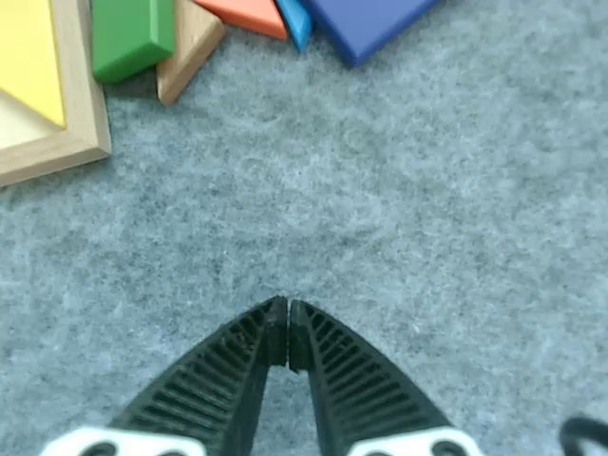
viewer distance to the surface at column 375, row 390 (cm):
8.9
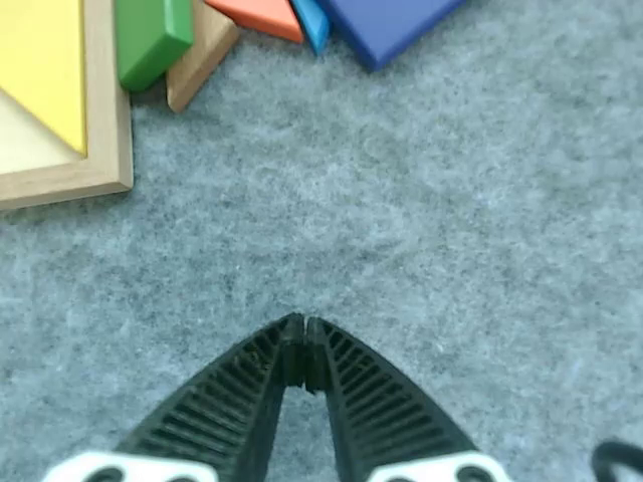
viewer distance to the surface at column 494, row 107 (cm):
14.4
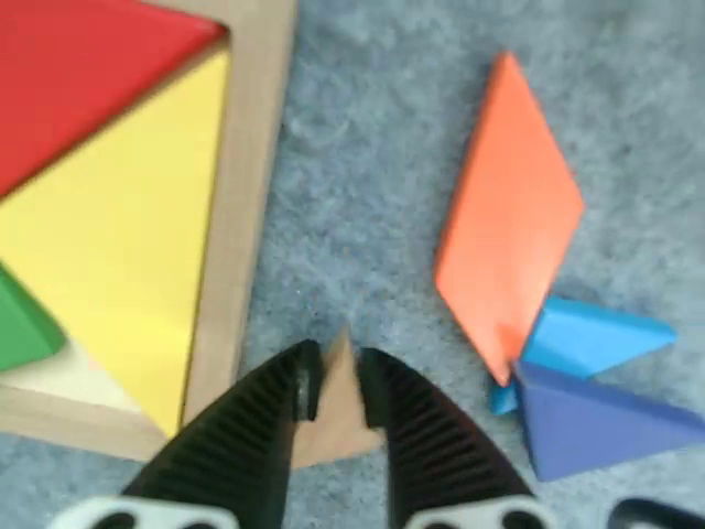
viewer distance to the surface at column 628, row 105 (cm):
10.7
